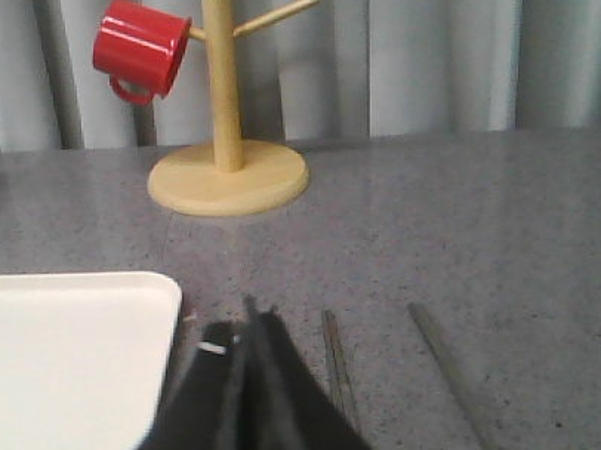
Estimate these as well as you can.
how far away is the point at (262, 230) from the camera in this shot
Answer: 58.6 centimetres.
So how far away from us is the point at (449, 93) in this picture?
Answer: 76.1 centimetres.
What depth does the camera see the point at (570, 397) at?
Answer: 41.4 centimetres.
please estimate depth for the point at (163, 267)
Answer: 54.0 centimetres.
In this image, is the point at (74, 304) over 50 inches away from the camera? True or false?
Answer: False.
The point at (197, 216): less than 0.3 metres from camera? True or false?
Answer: False.
